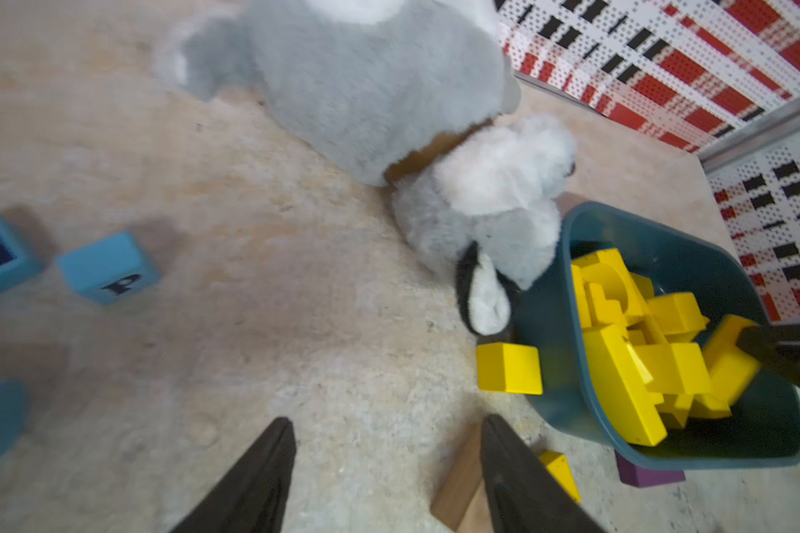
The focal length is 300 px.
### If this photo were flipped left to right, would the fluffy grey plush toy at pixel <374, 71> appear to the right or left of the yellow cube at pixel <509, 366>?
Right

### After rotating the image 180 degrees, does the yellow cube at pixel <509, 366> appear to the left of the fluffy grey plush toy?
Yes

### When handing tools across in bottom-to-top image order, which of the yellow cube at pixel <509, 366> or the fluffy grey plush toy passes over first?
The yellow cube

